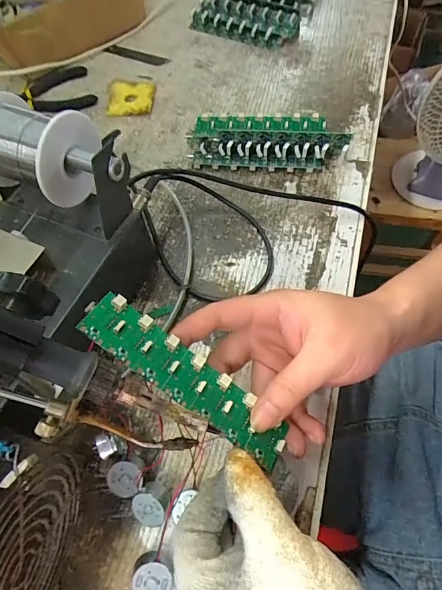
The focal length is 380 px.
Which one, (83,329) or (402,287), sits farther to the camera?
(402,287)

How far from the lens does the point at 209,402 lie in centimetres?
22.6

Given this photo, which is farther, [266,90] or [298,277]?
[266,90]

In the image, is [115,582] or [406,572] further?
[406,572]

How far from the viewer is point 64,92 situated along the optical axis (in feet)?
1.54

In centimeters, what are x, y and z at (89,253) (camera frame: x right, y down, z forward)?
(-9.8, -3.1, 28.4)

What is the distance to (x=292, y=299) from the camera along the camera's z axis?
24.6 centimetres

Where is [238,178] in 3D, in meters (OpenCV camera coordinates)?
(0.018, -0.122, 0.403)

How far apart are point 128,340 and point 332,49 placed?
475 millimetres

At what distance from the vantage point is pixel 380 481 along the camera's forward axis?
0.39 metres

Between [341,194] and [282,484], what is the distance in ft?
0.91

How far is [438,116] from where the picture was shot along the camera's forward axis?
1.862 feet

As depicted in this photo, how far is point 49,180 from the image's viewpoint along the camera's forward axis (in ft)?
0.85

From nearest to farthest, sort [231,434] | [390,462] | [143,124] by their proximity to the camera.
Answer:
[231,434], [390,462], [143,124]

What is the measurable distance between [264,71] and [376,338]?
395mm

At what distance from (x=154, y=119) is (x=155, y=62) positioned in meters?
0.11

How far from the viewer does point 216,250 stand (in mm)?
362

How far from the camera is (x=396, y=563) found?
13.18 inches

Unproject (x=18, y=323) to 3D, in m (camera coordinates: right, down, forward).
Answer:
(-0.090, 0.013, 0.170)

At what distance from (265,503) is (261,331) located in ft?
0.34

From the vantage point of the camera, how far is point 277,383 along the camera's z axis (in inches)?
8.91

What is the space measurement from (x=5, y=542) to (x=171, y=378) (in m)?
0.11

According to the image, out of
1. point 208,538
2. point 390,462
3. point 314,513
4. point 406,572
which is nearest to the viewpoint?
point 208,538
